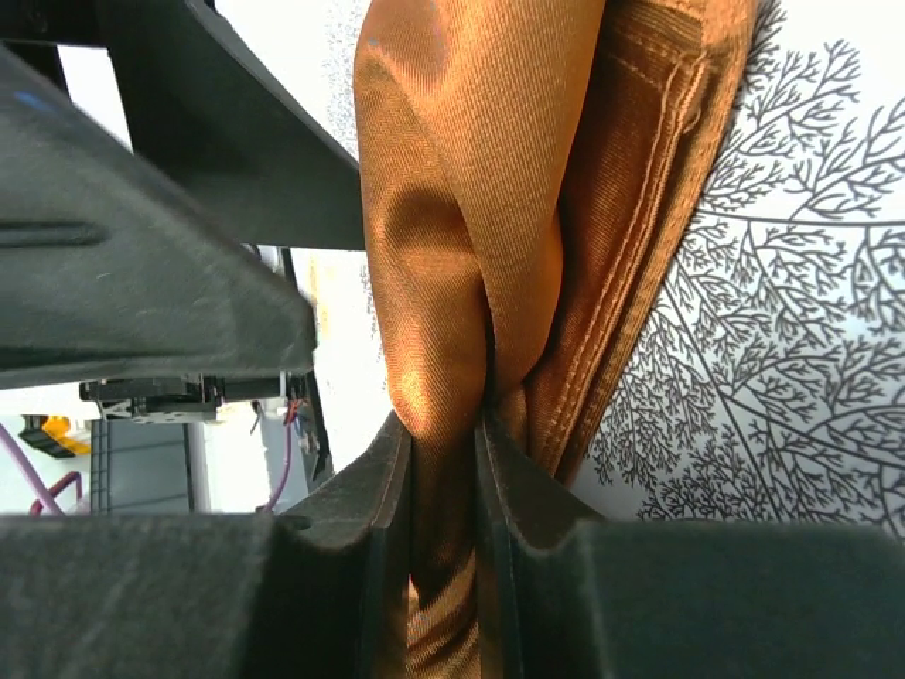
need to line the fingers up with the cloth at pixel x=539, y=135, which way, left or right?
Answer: Right, judging by the image.
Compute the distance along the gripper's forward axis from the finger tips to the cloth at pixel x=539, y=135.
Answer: Close to 7 mm.
